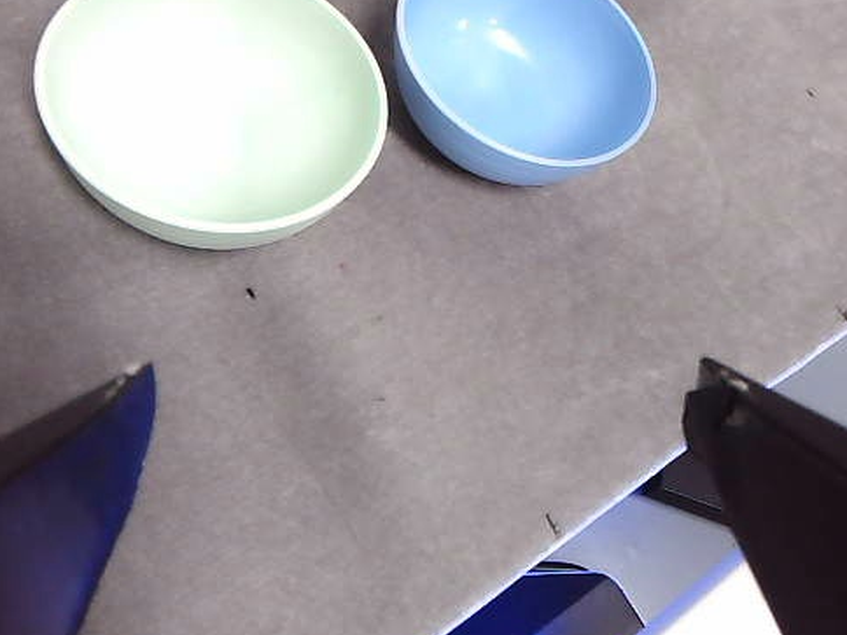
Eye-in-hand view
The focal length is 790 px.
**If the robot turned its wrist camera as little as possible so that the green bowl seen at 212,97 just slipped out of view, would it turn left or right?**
Right

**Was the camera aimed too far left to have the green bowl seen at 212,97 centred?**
No

